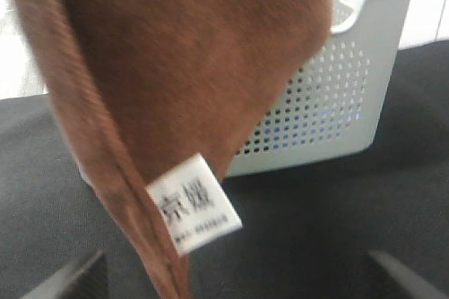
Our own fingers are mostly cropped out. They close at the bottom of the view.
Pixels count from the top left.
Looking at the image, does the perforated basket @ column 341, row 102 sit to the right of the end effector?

yes

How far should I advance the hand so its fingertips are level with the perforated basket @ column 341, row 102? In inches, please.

approx. 12.2 in

